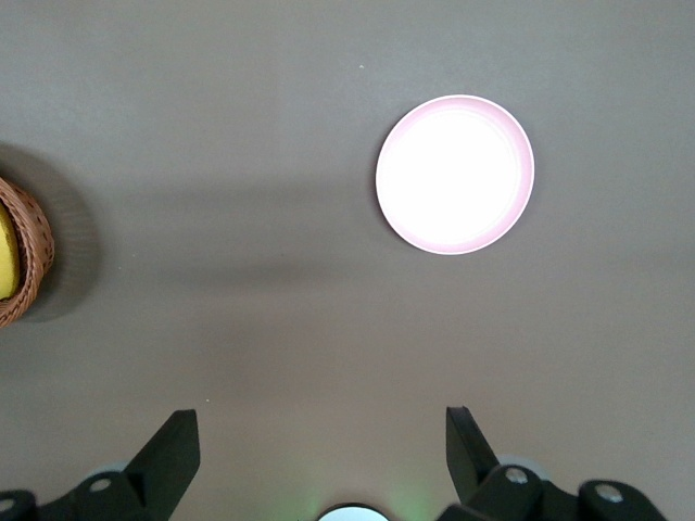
fingertip move to the pink plate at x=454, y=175 (L/R, U/D, F/B)	14.7 centimeters right, then 12.6 centimeters up, then 38.4 centimeters forward
